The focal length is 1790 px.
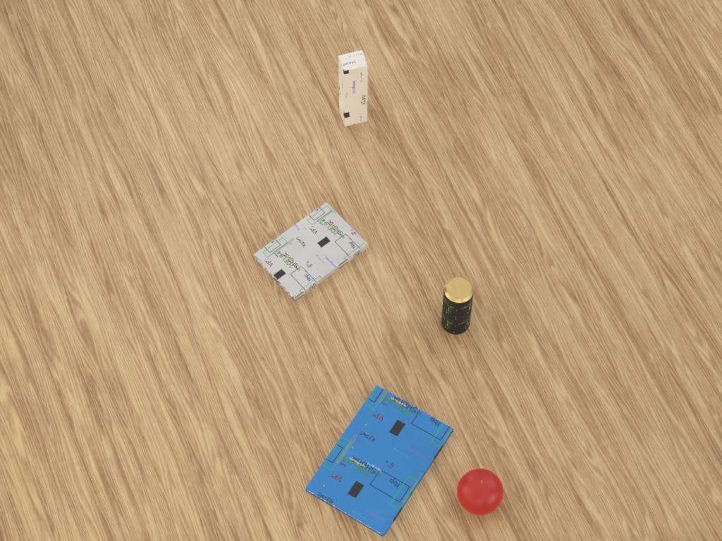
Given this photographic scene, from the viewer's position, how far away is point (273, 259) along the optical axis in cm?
336.2

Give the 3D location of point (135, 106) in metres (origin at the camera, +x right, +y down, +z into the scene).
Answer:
(-0.448, -0.325, 3.545)

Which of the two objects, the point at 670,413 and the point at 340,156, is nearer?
the point at 670,413

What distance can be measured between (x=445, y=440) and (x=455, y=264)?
366 mm

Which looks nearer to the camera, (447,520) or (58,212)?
(447,520)

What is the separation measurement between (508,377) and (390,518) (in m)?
0.351

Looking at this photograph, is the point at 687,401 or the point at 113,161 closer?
the point at 687,401

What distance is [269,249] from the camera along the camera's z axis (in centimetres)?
337.3

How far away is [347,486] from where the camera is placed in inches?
123.69

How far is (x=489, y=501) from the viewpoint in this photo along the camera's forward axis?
307.3 centimetres

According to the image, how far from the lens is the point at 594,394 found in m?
3.241

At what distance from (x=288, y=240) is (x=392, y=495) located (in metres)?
0.550

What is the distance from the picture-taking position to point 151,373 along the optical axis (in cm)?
326.0

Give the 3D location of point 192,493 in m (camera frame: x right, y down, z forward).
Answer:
(-0.296, 0.392, 3.147)

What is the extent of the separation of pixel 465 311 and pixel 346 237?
30.4cm

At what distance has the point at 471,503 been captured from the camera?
3076 mm

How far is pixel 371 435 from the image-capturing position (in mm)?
3189
